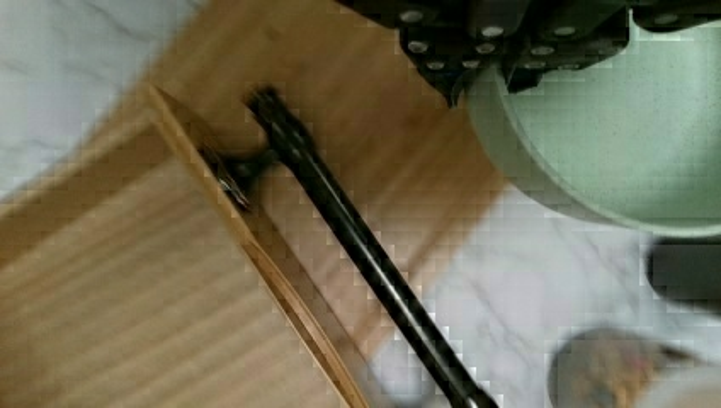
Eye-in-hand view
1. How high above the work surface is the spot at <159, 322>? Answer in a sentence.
Relative to the work surface, the height of the spot at <159, 322> is 3.6 centimetres.
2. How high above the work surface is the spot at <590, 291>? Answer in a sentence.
The spot at <590, 291> is 0.0 centimetres above the work surface.
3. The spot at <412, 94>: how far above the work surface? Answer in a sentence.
Relative to the work surface, the height of the spot at <412, 94> is 1.9 centimetres.
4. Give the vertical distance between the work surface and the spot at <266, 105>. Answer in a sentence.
The spot at <266, 105> is 9.7 centimetres above the work surface.
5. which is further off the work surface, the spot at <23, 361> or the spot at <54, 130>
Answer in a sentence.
The one that's higher is the spot at <23, 361>.
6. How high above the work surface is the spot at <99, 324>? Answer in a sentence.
The spot at <99, 324> is 3.6 centimetres above the work surface.
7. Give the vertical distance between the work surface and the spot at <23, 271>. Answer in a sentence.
Measured up from the work surface, the spot at <23, 271> is at 3.7 centimetres.
